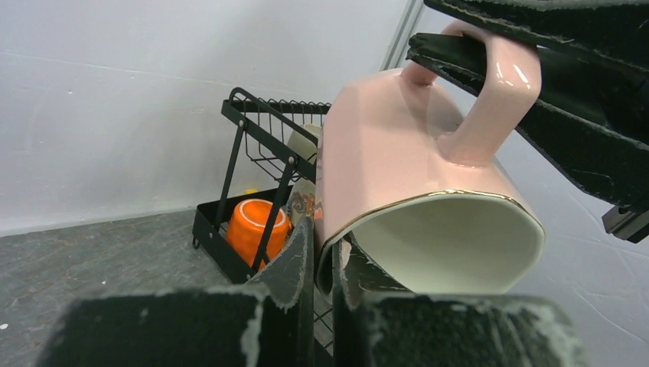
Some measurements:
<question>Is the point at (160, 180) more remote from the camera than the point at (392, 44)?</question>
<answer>no</answer>
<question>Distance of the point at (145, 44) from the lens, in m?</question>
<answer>about 0.453 m</answer>
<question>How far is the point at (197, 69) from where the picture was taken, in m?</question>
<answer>about 0.516 m</answer>
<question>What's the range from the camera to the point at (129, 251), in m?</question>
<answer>about 0.487 m</answer>
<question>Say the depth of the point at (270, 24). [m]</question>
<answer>about 0.552 m</answer>
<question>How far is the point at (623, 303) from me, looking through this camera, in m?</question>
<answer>about 0.510 m</answer>
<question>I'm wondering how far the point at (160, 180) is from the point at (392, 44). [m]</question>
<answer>about 0.572 m</answer>
